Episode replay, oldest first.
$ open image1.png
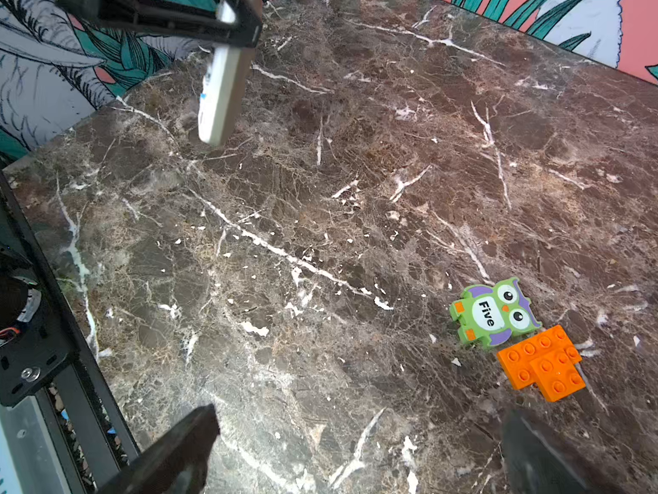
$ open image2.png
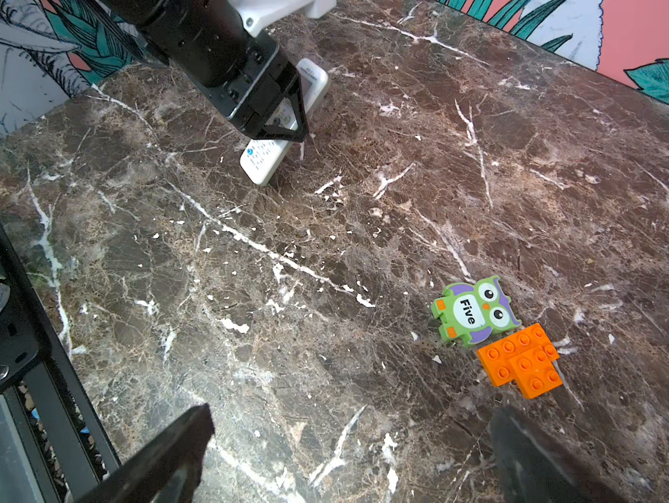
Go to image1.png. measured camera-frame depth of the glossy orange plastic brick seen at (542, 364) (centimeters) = 22.0
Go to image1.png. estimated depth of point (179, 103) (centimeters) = 49.8
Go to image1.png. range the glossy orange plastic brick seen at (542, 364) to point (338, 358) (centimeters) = 17.9
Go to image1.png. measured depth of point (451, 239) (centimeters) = 30.7
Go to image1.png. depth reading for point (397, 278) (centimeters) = 29.9
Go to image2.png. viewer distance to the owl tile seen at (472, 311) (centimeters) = 25.3
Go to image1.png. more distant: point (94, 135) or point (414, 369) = point (94, 135)
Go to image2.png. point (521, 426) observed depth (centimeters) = 7.3
